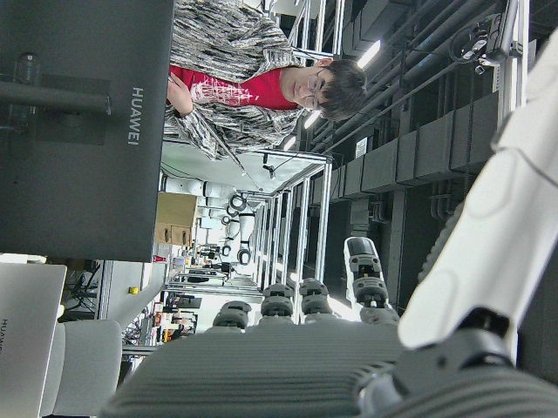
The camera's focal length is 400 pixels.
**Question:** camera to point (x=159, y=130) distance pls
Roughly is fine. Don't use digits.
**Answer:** seven hundred forty-seven millimetres

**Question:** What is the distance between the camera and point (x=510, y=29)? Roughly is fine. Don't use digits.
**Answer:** six hundred seventy-four millimetres

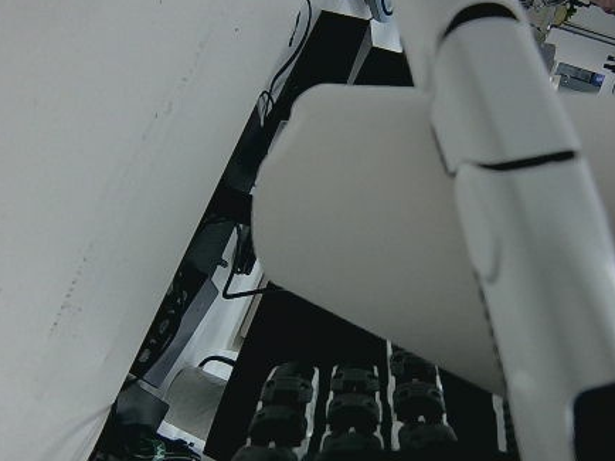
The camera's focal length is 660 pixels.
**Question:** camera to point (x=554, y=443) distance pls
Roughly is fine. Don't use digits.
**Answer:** seventy-five millimetres

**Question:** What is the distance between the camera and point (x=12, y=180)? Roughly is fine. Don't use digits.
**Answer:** three hundred seventy-two millimetres

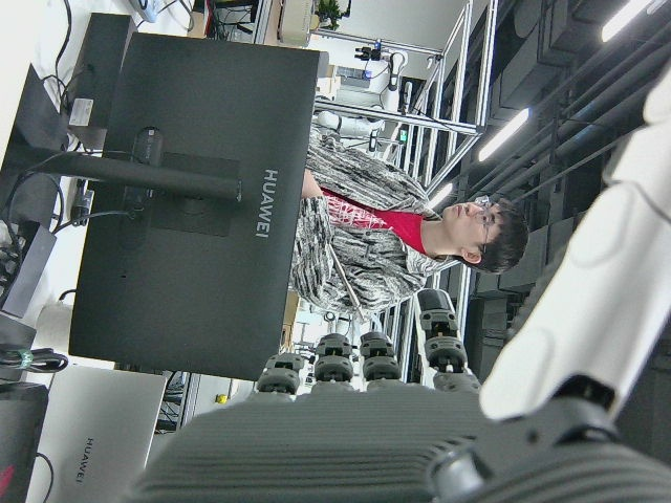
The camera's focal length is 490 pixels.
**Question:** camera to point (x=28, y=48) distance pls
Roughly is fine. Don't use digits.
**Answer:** five hundred seventy-three millimetres

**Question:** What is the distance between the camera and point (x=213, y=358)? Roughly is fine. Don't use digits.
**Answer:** seven hundred seventeen millimetres

